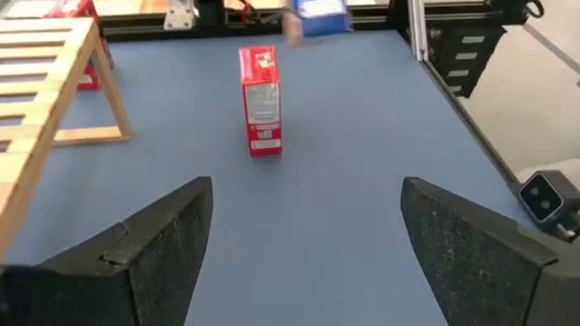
[INFO] tip-to-rack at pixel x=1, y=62 offset: 0.263 metres to the left; 0.001 metres up; 0.232 metres forward
[INFO] the red box at pixel x=258, y=68 depth along approach from fingertips: 0.295 metres
[INFO] L/R offset from the jaws to the red box at pixel x=258, y=68: 0.030 metres to the left
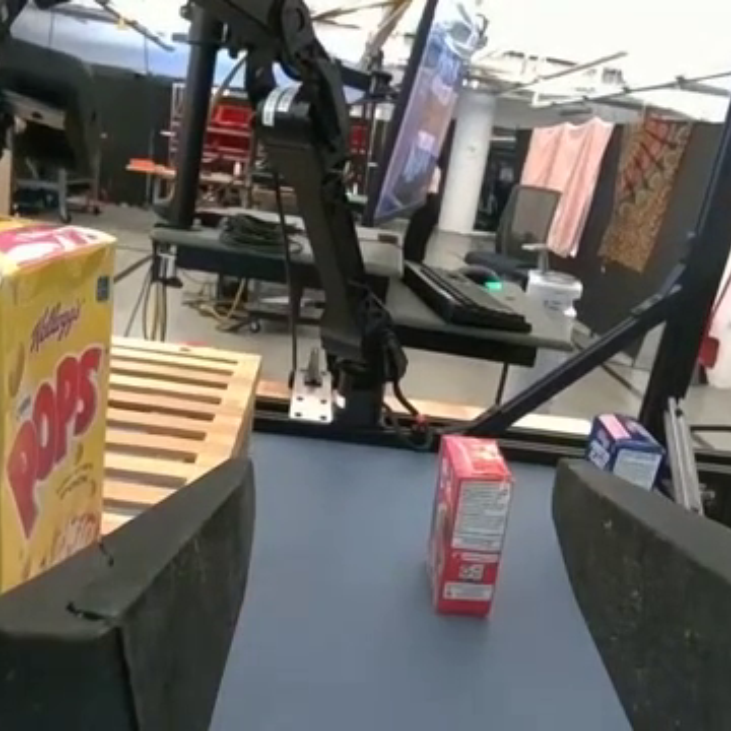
[INFO] the red box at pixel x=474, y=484 depth along approach from fingertips: 0.312 metres
[INFO] L/R offset from the jaws to the red box: 0.078 metres to the right
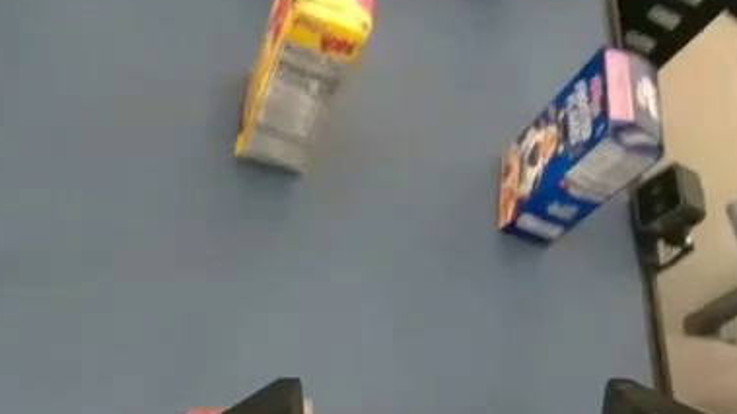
[INFO] the blue cereal box at pixel x=590, y=144 depth along approach from fingertips: 0.277 metres
[INFO] L/R offset from the jaws to the blue cereal box at pixel x=590, y=144: 0.100 metres to the right
